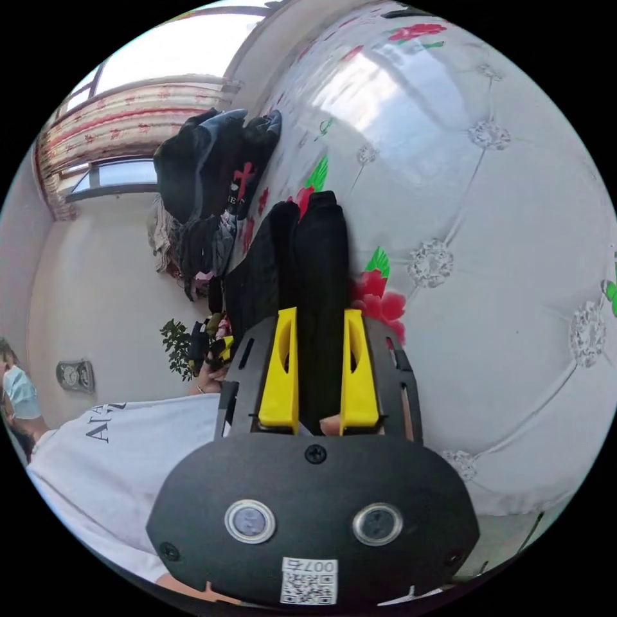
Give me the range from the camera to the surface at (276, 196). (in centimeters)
41.4
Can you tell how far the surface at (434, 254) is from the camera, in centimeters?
12.0
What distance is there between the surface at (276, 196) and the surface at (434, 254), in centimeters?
43.6
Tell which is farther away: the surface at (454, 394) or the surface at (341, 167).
surface at (341, 167)
